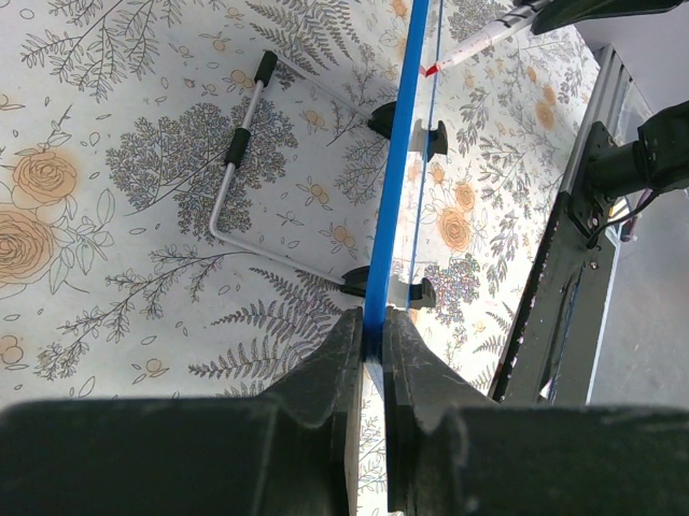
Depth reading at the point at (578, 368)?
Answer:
Approx. 48.4 centimetres.
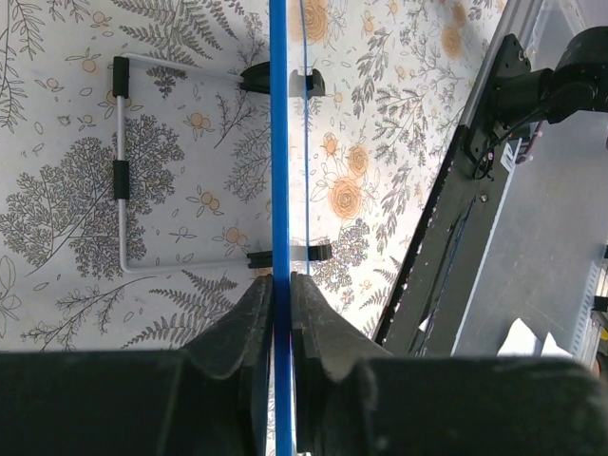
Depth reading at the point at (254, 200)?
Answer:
Approx. 34.4 centimetres.
